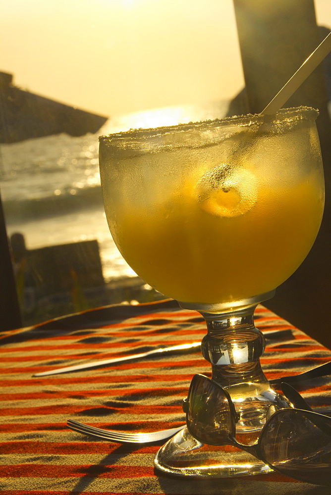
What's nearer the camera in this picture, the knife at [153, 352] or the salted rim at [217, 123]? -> the salted rim
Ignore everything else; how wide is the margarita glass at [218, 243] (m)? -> approximately 0.101m
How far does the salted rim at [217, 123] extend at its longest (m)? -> approximately 0.110m
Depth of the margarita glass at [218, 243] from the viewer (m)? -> approximately 0.380m
